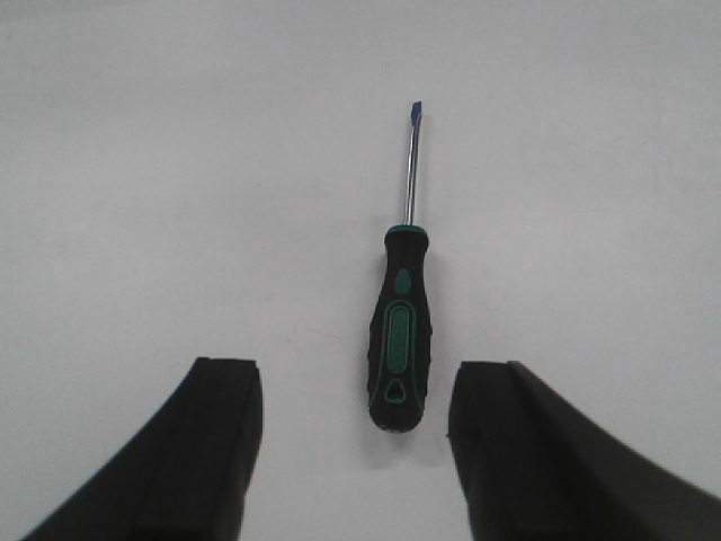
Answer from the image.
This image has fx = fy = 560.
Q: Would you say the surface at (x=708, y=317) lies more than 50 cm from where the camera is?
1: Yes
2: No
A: 2
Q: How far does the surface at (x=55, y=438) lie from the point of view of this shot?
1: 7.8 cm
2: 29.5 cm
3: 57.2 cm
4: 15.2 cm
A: 2
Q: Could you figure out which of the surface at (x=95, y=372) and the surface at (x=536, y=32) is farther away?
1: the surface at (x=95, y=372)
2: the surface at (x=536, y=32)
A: 2
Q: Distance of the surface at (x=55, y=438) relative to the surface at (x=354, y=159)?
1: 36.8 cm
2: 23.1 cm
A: 2
